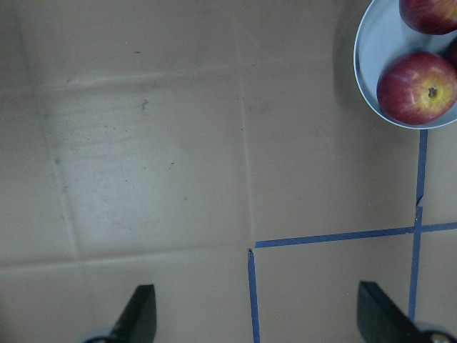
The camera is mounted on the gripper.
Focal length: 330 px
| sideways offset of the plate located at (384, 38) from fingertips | Right by 171 millimetres. |
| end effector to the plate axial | 250 millimetres. |
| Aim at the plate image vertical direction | Up. |
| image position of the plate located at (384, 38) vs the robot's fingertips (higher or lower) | Higher. |
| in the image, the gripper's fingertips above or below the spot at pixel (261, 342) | Above. |
